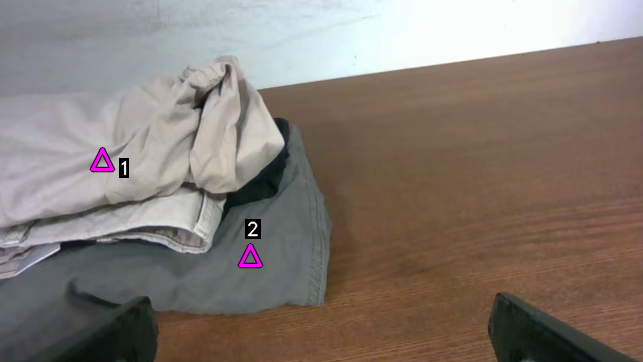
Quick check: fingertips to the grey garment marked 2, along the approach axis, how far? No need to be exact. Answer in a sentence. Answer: That'd be 5 inches.
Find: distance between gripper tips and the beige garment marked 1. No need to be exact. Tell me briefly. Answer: Close to 9 inches.
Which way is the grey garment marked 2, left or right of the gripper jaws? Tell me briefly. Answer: Left for the grey garment marked 2.
